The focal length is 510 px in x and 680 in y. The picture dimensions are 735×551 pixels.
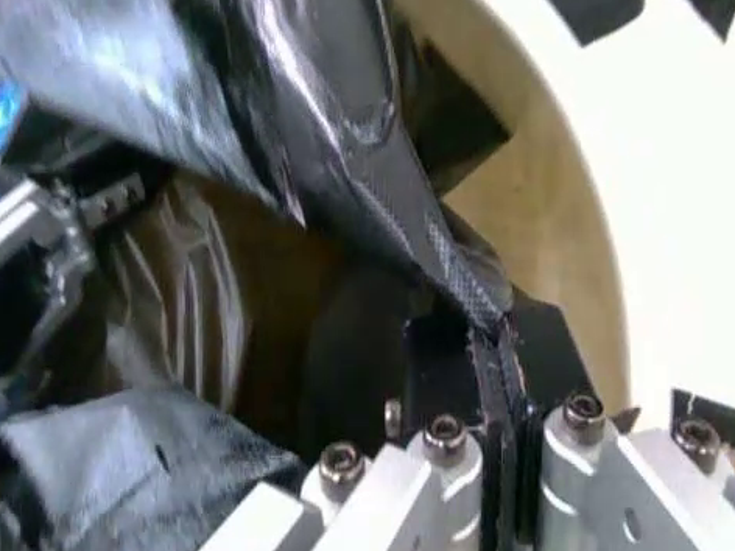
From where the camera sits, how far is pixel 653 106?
382mm

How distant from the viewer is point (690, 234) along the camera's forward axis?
0.43 metres

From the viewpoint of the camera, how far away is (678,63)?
13.99 inches

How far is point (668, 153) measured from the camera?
1.305 feet

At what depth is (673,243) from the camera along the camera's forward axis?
44.5 cm

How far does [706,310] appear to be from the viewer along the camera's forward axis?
0.47 meters

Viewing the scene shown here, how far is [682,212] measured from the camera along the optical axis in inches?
16.64

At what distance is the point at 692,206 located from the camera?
0.41 m

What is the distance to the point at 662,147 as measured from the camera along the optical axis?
1.305 ft
